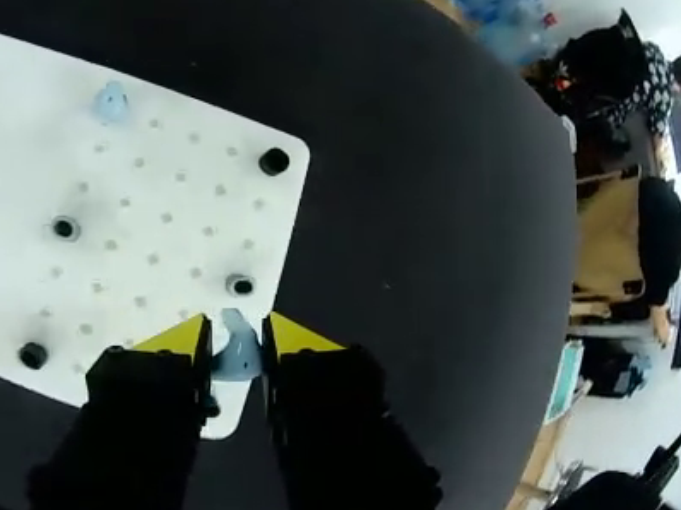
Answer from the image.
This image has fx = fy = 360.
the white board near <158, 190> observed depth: 14.2 centimeters
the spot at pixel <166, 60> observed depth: 14.9 centimeters
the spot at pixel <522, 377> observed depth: 30.4 centimeters
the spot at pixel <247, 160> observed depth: 16.4 centimeters
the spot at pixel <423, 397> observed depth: 23.3 centimeters
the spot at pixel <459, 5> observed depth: 147.2 centimeters
